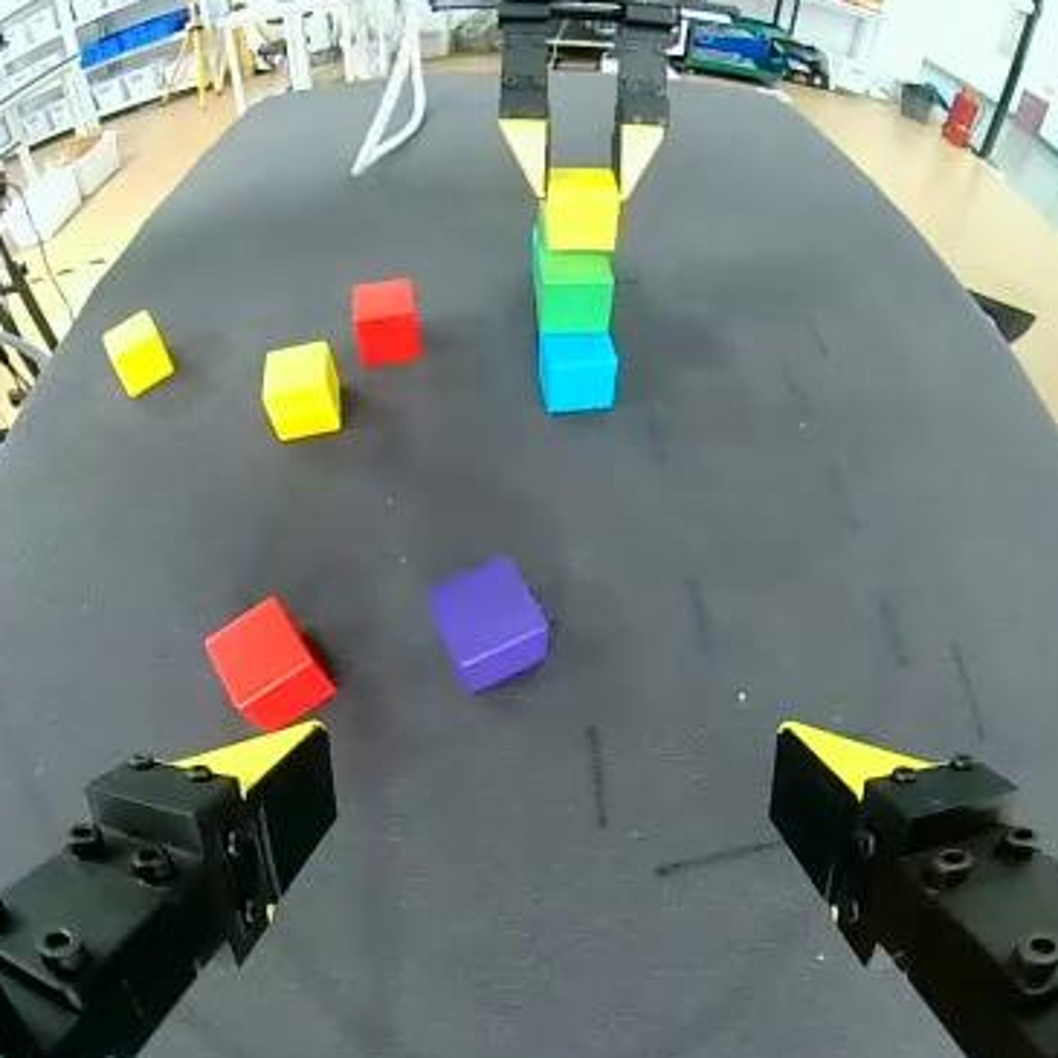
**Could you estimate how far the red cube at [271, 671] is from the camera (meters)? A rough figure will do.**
0.17 m

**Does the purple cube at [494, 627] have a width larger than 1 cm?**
yes

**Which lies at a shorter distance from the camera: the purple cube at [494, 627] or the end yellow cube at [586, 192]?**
the purple cube

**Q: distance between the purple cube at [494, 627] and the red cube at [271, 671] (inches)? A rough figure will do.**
3 in

